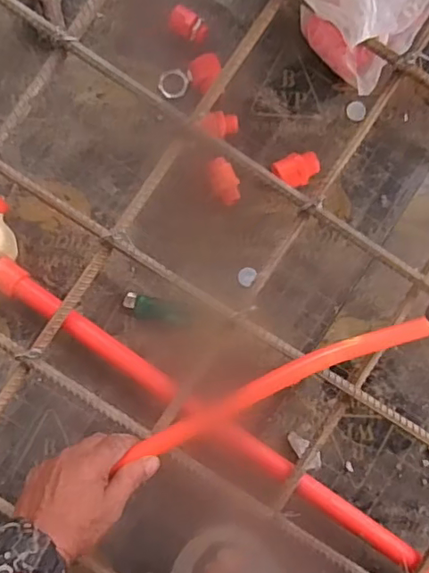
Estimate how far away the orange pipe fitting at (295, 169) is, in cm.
62.2
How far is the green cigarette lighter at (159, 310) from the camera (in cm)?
63.5
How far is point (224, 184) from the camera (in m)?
0.622
